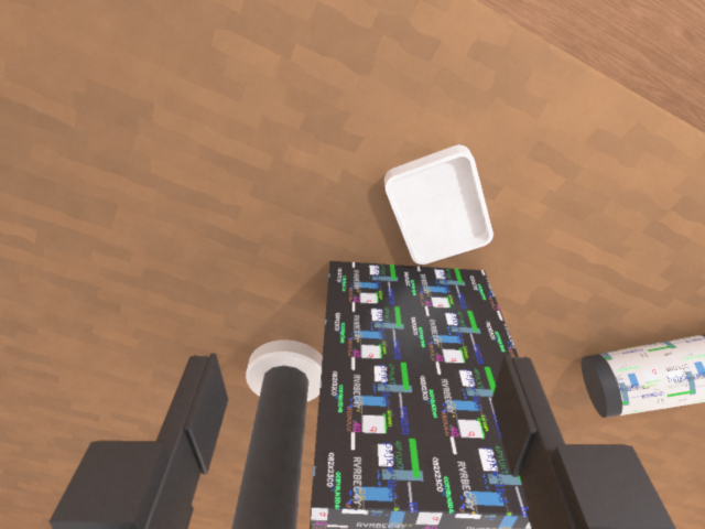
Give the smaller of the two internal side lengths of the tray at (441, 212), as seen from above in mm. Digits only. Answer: 68
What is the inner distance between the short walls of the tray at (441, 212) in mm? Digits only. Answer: 87
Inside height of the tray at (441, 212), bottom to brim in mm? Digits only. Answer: 13
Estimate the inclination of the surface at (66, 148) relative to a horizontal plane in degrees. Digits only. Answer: 0
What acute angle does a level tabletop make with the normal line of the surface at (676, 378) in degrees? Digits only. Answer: 46
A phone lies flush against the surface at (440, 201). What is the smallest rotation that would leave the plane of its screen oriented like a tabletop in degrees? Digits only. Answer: 0
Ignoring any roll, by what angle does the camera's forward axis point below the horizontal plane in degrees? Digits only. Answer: 54
